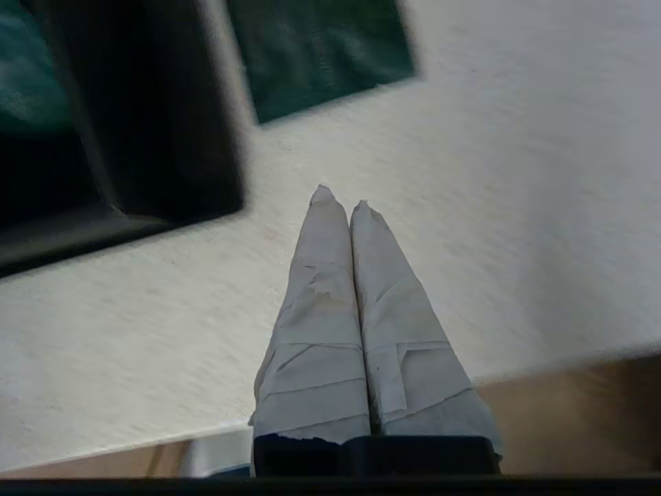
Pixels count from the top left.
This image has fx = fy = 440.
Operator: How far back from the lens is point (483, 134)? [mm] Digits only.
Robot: 196
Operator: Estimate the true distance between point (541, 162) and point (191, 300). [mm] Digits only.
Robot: 169
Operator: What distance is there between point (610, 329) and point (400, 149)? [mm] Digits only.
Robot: 121
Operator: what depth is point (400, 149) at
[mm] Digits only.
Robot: 198
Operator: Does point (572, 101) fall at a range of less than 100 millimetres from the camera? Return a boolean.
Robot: False
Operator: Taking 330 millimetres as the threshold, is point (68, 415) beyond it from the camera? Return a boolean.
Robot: False
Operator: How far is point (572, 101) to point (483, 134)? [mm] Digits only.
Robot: 39
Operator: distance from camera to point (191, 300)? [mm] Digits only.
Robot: 206
